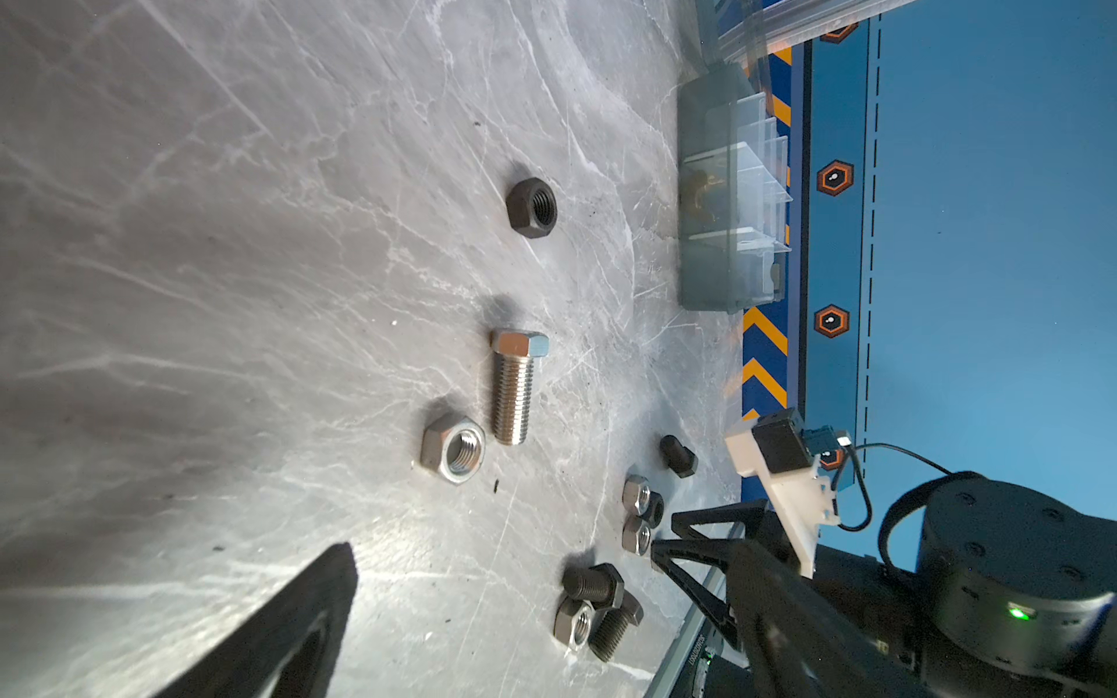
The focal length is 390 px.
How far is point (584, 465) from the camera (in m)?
0.254
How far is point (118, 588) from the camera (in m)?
0.093
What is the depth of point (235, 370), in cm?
11.0
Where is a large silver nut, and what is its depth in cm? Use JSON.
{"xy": [452, 449], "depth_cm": 16.0}
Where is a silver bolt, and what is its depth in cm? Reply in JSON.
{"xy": [513, 387], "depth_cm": 17.9}
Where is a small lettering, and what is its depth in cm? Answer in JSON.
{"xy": [694, 656], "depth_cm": 43.6}
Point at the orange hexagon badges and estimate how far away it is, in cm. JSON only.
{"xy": [833, 176], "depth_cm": 57.6}
